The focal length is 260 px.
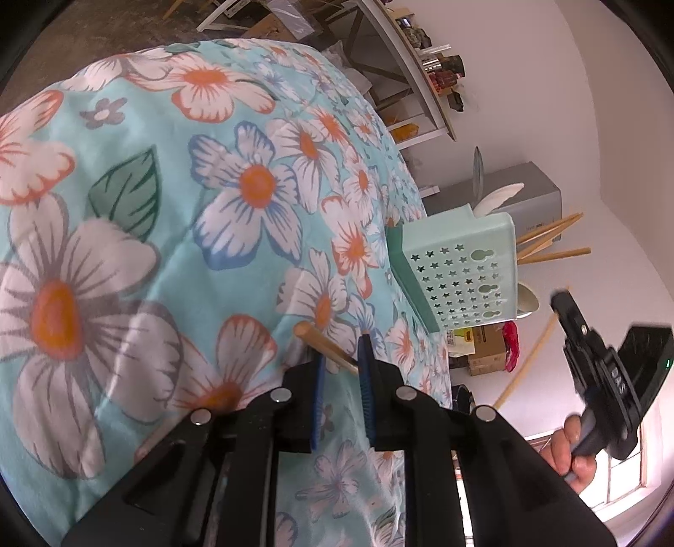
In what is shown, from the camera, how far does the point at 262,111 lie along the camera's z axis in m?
0.10

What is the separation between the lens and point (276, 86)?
135 millimetres

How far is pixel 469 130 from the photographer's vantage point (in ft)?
5.75

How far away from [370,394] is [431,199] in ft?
7.92

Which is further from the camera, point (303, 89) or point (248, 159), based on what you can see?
point (303, 89)

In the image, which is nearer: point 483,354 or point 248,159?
point 248,159

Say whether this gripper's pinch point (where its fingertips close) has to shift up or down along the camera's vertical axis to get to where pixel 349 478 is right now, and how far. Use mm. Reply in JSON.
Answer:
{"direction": "down", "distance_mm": 65}

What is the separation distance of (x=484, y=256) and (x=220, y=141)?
247mm

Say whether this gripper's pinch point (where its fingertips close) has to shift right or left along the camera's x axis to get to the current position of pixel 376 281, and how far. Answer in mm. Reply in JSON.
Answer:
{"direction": "right", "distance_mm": 29}

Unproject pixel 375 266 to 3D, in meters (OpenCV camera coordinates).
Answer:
(0.028, -0.013, 0.188)

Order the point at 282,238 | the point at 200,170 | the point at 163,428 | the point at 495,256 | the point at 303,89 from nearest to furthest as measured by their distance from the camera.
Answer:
1. the point at 163,428
2. the point at 200,170
3. the point at 282,238
4. the point at 303,89
5. the point at 495,256

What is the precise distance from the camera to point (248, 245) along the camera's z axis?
0.287ft

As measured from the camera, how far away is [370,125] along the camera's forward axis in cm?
28.5

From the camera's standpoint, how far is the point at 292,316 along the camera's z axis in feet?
0.34

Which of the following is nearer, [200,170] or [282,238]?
[200,170]

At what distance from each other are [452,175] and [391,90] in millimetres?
999

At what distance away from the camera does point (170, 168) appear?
0.06 m

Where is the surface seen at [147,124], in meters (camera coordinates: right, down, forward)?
(-0.062, -0.052, 0.055)

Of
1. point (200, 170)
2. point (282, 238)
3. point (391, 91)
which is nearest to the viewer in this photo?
point (200, 170)

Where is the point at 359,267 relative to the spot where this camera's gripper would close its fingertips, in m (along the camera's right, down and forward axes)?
(0.015, -0.045, 0.039)

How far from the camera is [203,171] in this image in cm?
7.3

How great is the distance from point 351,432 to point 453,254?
19.6cm

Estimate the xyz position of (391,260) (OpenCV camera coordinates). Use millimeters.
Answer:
(56, -24, 265)

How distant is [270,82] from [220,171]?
10.7 centimetres

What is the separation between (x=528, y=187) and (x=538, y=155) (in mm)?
553

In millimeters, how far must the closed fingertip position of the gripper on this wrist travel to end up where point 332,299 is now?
27

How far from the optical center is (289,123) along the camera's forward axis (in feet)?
0.38
